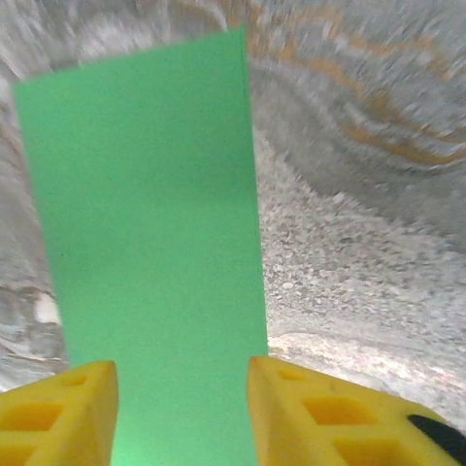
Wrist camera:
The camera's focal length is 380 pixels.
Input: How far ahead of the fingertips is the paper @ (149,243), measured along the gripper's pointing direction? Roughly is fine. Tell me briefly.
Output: Around 63 mm to go.
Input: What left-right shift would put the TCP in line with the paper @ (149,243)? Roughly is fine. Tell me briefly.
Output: It comes to 13 mm left.
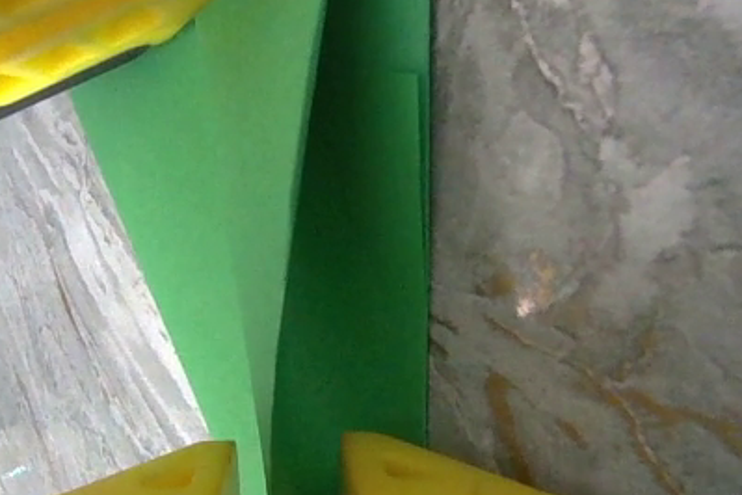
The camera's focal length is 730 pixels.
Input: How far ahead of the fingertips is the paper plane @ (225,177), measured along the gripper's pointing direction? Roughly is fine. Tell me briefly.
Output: Around 32 mm to go.
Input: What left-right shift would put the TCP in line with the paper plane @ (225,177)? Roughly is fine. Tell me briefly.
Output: It comes to 10 mm left.
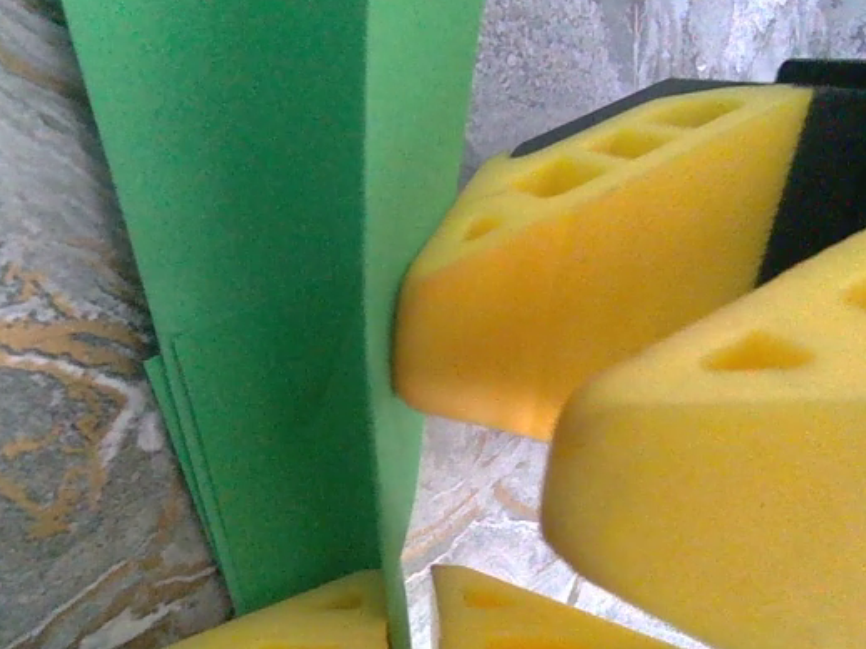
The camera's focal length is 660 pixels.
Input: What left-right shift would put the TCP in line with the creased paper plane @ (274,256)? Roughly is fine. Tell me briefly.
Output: It comes to 15 mm left.
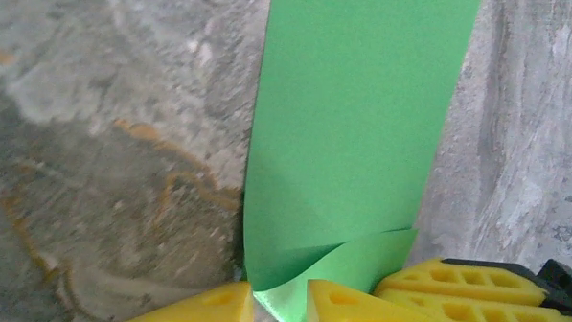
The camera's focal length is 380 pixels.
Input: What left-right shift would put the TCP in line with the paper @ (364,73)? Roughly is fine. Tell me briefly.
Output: It comes to 24 mm right.
